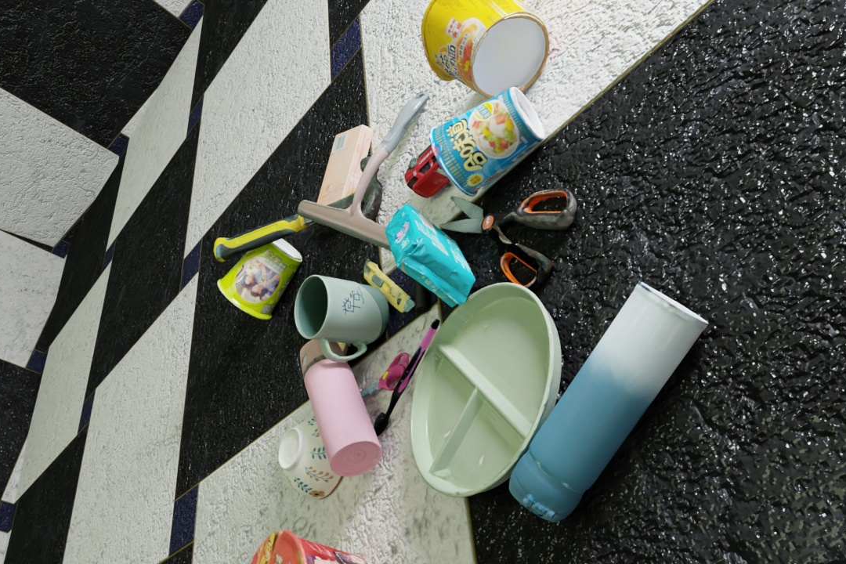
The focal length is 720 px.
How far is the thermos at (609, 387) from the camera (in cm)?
61.3
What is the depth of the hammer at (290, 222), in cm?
116.0
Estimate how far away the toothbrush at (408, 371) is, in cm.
86.3
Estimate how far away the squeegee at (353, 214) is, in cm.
106.2
